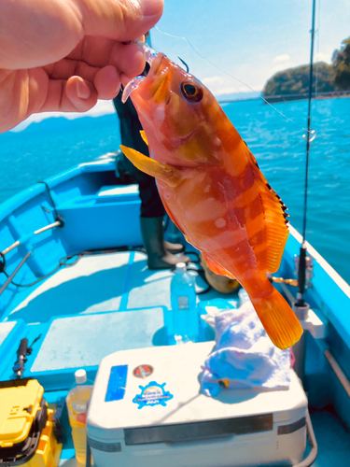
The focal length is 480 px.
the plastic bottle at (183, 307) long side: 0.30 m
the cooler lid at (175, 393) long side: 0.56 m
the plastic bottle at (183, 307) real width: 0.09 m
the rubber boot at (158, 245) physical width: 0.09 m
the plastic bottle at (183, 307) depth: 1.77 m
